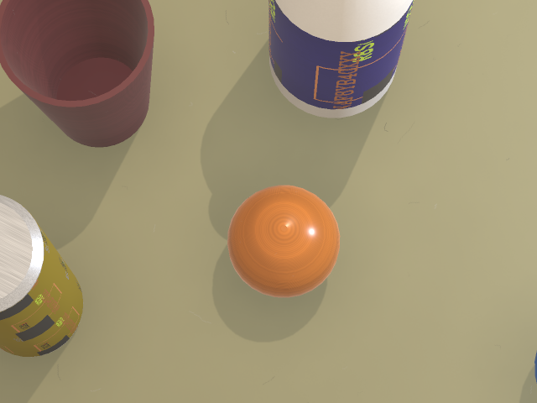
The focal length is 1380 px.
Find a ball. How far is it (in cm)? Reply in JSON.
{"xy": [284, 241], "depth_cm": 66.0}
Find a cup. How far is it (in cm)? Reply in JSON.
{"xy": [81, 63], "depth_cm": 73.7}
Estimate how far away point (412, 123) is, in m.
0.73
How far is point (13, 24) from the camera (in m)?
0.65
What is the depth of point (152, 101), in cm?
73.6
